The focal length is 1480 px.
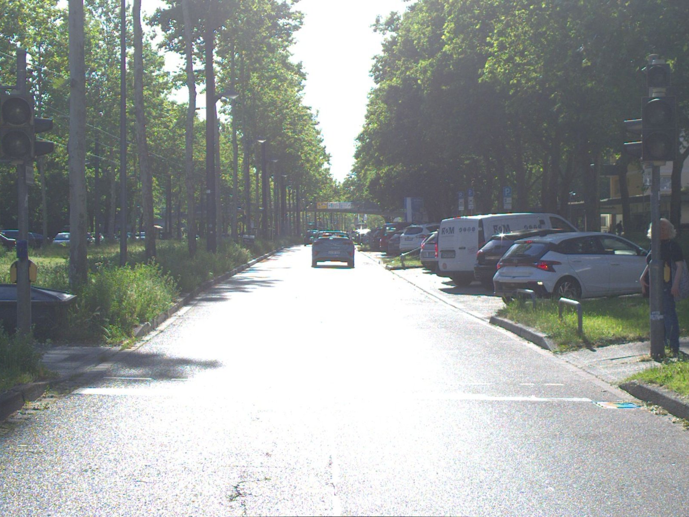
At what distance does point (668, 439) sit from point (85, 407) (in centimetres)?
480

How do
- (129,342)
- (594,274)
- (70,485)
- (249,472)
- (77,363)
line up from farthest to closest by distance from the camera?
(594,274) > (129,342) > (77,363) > (249,472) > (70,485)

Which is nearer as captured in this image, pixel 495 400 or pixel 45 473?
pixel 45 473

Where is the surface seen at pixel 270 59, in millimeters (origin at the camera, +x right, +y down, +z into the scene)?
(-3416, -9115, 68006)

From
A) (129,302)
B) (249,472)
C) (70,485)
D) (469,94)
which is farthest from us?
(469,94)

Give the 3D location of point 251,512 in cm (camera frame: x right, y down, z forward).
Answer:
(-50, 136, 800)

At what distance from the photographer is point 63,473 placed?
9097mm

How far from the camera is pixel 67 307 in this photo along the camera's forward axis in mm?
19231

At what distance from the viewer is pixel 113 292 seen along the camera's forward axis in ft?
67.7

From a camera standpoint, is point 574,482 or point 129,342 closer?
point 574,482

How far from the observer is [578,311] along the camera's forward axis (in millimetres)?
22465

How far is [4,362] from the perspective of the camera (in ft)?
46.3

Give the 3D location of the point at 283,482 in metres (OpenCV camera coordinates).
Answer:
(-0.37, 1.35, 8.92)

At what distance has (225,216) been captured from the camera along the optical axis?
2059 inches

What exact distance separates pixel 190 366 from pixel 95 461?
252 inches

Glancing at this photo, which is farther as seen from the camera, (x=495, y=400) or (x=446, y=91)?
(x=446, y=91)

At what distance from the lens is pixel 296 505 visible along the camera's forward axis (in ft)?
27.0

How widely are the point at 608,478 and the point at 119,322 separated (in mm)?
11493

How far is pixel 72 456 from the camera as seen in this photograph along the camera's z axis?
9788 mm

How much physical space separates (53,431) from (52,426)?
25 cm

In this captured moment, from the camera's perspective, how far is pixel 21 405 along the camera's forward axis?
1196 cm

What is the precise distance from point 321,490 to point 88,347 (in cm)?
996

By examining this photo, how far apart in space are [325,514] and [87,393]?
5995 millimetres
